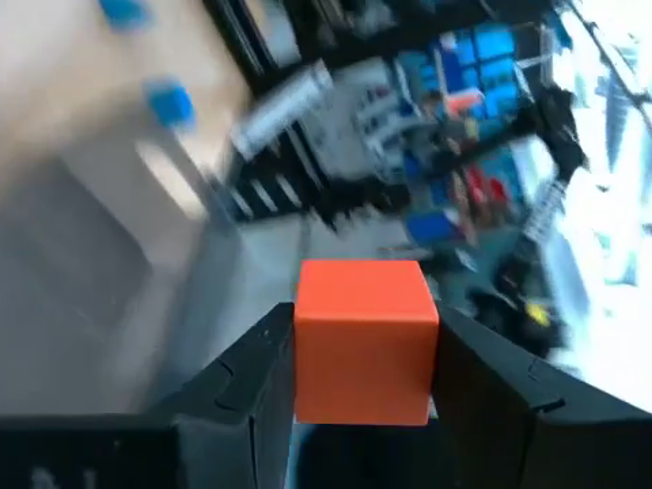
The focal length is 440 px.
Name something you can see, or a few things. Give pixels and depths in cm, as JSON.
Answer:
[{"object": "small red-orange wooden cube", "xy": [367, 338], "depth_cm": 8.8}]

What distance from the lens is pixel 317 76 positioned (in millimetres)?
545

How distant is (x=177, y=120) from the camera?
1.231ft

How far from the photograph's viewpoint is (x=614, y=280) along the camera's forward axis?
13.329 feet

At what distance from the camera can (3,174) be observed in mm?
243

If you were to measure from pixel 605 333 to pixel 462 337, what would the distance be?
4783 millimetres

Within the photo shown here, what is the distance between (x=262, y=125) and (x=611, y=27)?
457.3 cm

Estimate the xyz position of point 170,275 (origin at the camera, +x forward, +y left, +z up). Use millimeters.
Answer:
(358, 128, -25)

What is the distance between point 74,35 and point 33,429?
359 mm

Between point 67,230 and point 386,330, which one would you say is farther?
point 67,230

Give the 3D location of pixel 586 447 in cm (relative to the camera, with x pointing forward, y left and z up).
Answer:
(4.8, -2.9, -2.2)

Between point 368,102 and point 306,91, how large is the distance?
2.833 meters

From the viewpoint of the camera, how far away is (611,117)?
3991 millimetres

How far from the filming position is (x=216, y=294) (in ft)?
1.340

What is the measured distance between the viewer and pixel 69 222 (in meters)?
0.279

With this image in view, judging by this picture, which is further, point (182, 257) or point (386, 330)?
point (182, 257)

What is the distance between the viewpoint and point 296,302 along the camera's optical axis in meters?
0.093

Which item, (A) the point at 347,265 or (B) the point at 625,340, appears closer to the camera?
(A) the point at 347,265
